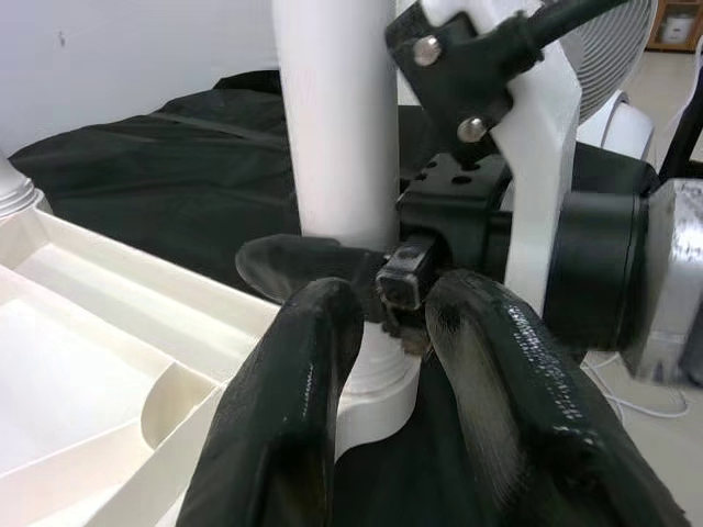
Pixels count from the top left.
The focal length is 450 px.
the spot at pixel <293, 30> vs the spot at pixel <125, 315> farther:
The spot at pixel <125, 315>
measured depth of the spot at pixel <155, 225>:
0.351 m
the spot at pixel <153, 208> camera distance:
0.374 m
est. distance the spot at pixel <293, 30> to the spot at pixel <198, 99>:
0.575 m
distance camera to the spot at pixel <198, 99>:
0.629 m
